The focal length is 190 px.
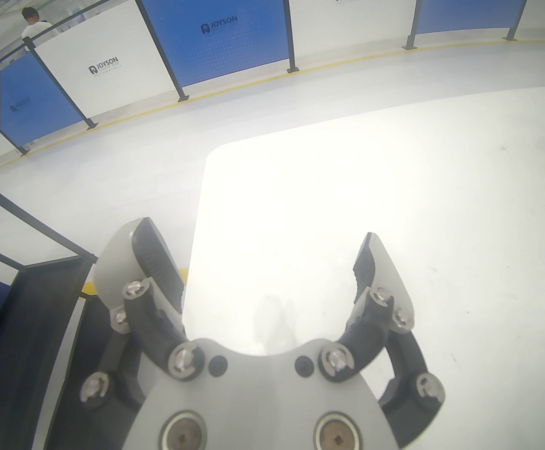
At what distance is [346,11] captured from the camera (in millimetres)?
1827

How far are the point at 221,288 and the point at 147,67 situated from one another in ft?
9.515

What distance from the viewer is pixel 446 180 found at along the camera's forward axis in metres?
0.295

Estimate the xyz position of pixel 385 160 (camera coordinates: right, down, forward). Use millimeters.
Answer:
(225, -115, 346)

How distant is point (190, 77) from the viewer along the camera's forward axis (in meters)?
2.142

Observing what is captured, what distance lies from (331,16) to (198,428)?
281.8 cm

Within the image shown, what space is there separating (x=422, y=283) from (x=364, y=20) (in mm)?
2784

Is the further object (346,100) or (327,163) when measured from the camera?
(346,100)

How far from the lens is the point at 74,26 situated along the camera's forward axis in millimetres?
1917

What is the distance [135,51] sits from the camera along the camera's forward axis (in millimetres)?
2035

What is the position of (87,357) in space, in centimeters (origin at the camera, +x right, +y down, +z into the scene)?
(-66.3, 50.8, 72.2)

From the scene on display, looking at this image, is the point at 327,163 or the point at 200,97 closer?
the point at 327,163

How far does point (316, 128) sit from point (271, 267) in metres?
0.345

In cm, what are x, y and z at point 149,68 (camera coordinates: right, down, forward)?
(-126.7, -173.9, 214.3)

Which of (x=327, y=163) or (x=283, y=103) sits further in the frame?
(x=283, y=103)

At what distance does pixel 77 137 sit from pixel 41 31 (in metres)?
1.029

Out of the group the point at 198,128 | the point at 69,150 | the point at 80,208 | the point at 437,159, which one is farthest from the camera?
the point at 69,150

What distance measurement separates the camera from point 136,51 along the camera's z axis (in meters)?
2.035

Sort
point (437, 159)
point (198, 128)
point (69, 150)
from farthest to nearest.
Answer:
1. point (69, 150)
2. point (198, 128)
3. point (437, 159)

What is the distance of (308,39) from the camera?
195.8 centimetres

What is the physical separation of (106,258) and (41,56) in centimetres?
358.5

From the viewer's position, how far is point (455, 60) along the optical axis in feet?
5.516

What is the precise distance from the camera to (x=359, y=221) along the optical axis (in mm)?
279
